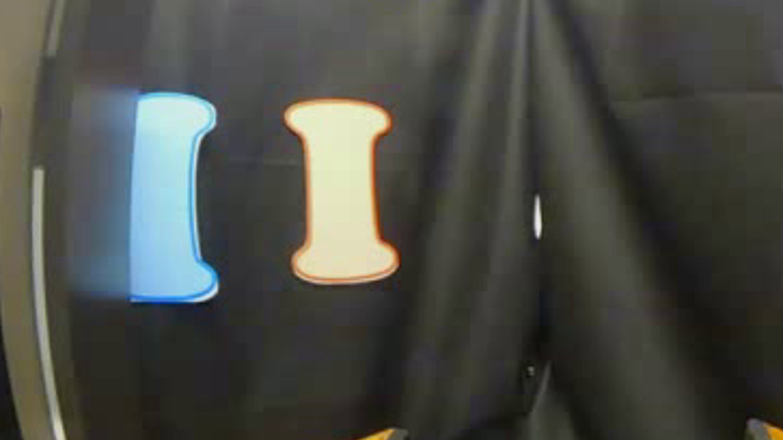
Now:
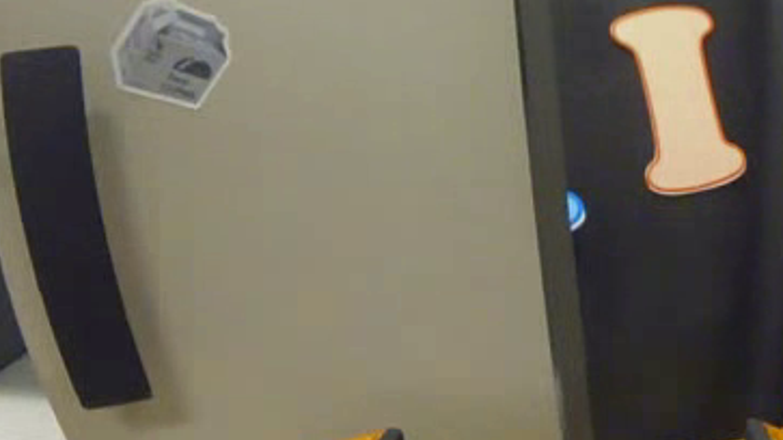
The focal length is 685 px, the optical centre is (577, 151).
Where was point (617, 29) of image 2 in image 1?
[292, 115]
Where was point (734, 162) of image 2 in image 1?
[386, 260]
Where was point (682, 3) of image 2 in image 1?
[363, 99]
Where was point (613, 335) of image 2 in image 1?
[240, 408]
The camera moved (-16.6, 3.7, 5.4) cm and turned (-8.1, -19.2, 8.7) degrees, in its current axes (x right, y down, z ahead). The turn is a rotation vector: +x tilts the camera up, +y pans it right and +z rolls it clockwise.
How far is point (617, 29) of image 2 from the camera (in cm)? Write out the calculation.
Same point in image 1: (292, 115)
Lens distortion: too large to triangulate
Estimated depth ≈ 98.1 cm
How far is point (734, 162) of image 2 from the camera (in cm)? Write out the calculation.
Same point in image 1: (386, 260)
Lens distortion: too large to triangulate
Estimated depth ≈ 105.1 cm
